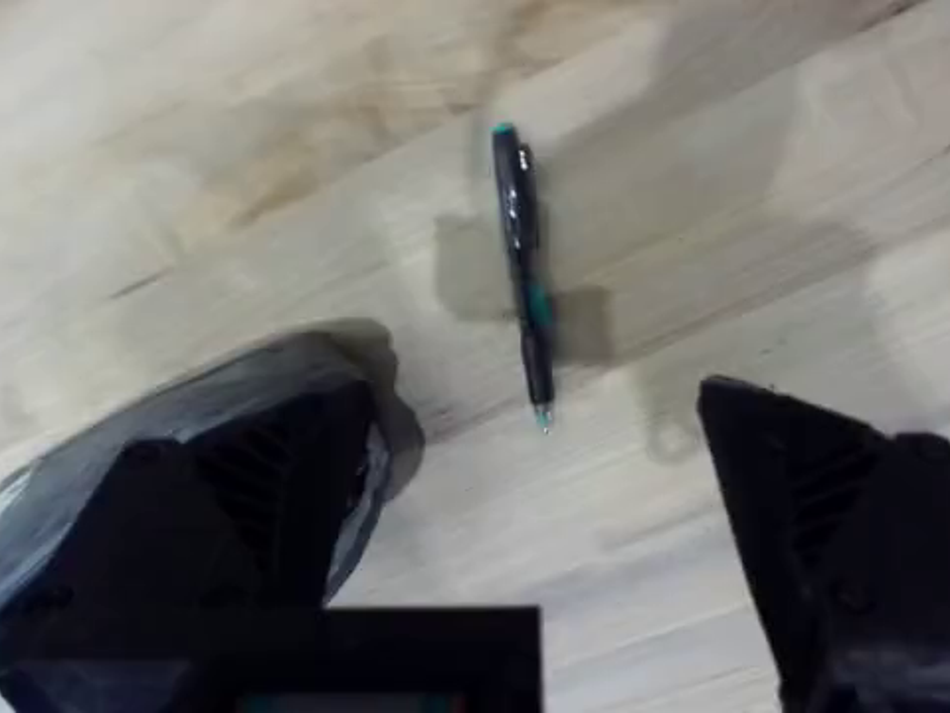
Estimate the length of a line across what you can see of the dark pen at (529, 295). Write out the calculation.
True span ≈ 14.6 cm
Opposite edges: (508, 125), (547, 431)
Span in the image = √((547 − 508)² + (431 − 125)²) = 308 px
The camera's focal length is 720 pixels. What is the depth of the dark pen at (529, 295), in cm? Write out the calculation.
Depth = focal length × true span / span in the image = 720 × 14.6 / 308 = 34.1 cm
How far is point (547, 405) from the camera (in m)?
0.350
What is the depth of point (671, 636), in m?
0.385
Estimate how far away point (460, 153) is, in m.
0.327
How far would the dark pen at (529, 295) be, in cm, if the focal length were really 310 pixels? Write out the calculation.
Depth = focal length × true span / span in the image = 310 × 14.6 / 308 = 14.7 cm
